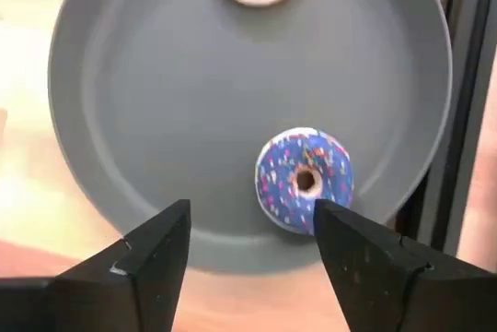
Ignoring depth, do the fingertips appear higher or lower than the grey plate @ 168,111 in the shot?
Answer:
Lower
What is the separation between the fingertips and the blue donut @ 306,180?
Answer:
Around 0.049 m
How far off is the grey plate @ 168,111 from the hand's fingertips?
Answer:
Around 0.086 m
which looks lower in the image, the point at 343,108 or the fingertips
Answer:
The fingertips
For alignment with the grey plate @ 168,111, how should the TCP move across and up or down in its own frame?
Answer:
Left 0.044 m; up 0.025 m
